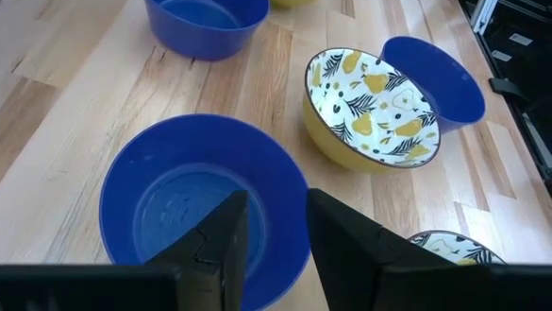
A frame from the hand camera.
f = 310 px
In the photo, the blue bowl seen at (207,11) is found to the left of the gripper.
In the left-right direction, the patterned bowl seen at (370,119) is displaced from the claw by 104 mm to the right.
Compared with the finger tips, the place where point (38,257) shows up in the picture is lower.
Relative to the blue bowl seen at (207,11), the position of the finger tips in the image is lower.
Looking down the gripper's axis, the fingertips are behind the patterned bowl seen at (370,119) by 193 mm.
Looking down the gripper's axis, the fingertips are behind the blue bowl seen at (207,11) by 269 mm.
